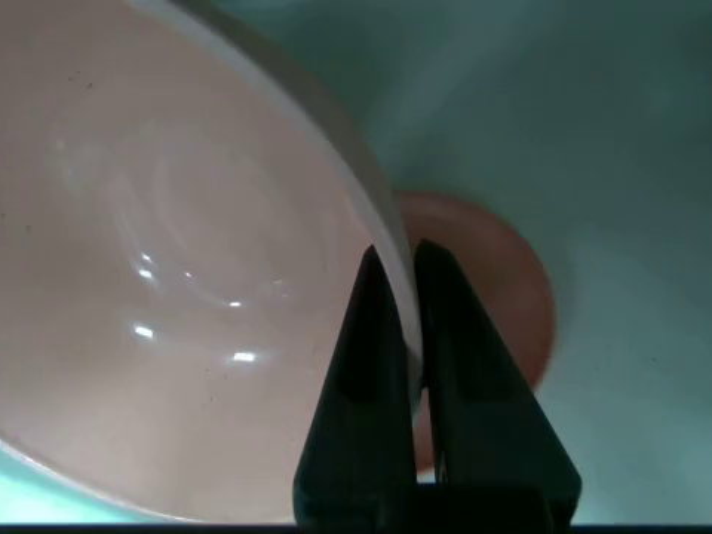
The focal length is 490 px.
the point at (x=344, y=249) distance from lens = 13.6 cm
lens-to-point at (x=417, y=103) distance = 25.9 cm
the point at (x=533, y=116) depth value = 27.4 cm
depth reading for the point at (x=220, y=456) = 15.7 cm
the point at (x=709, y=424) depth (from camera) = 16.8 cm
